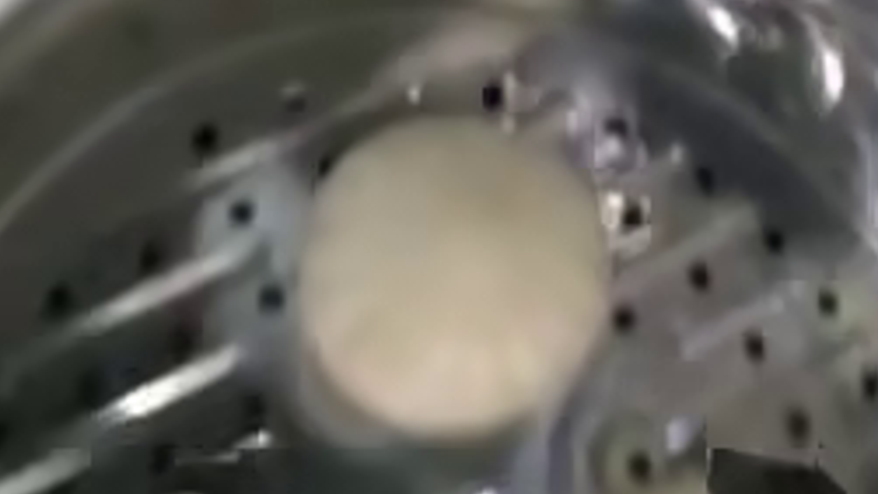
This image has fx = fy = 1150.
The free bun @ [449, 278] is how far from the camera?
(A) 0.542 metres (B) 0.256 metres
B
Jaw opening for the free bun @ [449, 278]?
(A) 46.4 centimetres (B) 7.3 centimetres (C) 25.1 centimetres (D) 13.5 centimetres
B
